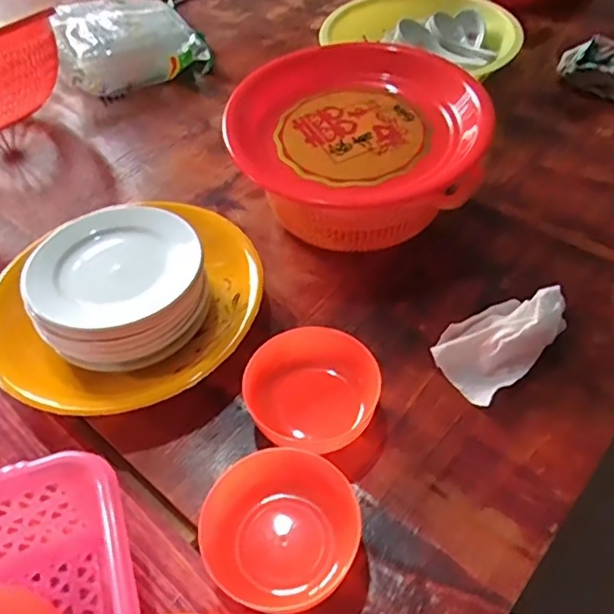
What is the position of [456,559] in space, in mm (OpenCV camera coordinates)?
(104, 174, 412)

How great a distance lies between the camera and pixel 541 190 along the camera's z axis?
633 millimetres

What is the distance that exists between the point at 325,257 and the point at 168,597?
0.332 meters

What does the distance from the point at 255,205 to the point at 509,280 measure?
0.903 feet

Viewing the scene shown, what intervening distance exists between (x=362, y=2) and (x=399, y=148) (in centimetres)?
36.0

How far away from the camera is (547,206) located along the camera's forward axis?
0.615 metres

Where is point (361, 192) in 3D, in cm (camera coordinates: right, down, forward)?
(5.1, -10.8, 55.8)

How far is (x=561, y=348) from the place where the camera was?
505 mm

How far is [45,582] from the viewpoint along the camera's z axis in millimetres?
410

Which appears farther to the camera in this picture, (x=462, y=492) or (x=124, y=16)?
(x=124, y=16)

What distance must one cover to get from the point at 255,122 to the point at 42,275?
253mm

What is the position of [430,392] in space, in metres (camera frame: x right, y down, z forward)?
(0.101, 0.070, 0.489)

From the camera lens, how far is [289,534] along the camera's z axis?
0.407 metres

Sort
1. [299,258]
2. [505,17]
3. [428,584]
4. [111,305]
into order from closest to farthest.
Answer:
[428,584] → [111,305] → [299,258] → [505,17]

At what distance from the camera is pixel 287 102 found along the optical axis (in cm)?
62.4

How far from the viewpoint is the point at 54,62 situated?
73.3 cm

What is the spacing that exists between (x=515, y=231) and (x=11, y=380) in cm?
48.5

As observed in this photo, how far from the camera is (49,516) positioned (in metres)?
0.404

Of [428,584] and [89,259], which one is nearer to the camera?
[428,584]

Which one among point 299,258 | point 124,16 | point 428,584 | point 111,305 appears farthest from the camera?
point 124,16

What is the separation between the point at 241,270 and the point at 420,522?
0.887 feet

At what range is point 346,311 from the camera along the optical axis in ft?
1.772
